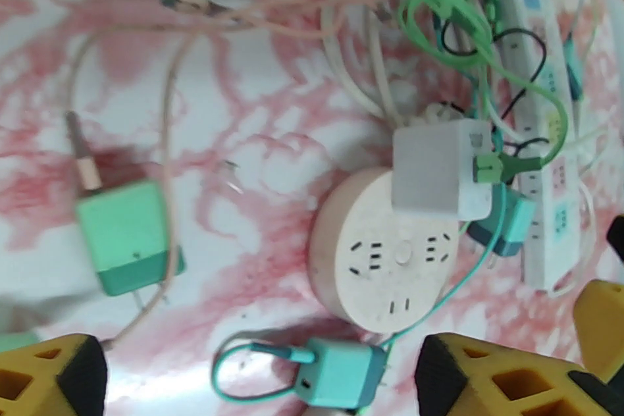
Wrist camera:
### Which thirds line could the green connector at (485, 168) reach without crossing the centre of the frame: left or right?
right

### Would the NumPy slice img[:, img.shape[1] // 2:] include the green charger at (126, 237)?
no

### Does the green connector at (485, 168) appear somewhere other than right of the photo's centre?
no

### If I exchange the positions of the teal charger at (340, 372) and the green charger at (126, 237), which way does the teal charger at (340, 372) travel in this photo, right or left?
left

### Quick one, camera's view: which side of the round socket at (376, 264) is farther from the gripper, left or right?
right

